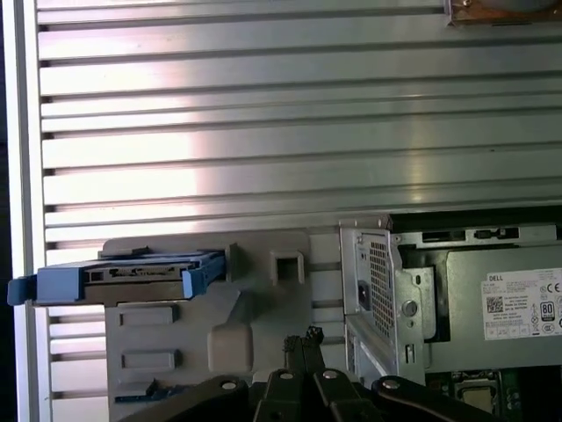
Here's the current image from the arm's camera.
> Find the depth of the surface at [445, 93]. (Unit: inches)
~15.1 inches
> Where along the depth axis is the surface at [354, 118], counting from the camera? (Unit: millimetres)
~380 millimetres
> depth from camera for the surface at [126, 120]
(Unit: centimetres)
~37.6 centimetres
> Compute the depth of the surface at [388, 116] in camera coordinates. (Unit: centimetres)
~38.1 centimetres
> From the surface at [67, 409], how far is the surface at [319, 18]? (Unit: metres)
~0.502 metres
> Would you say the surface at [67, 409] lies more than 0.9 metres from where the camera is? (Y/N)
N
